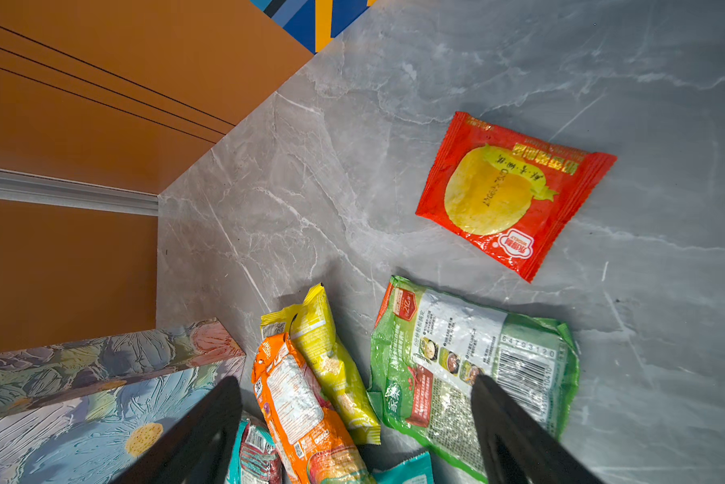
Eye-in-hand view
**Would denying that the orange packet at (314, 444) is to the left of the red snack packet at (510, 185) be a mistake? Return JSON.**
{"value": "yes"}

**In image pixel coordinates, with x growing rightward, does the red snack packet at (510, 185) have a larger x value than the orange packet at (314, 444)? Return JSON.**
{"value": "yes"}

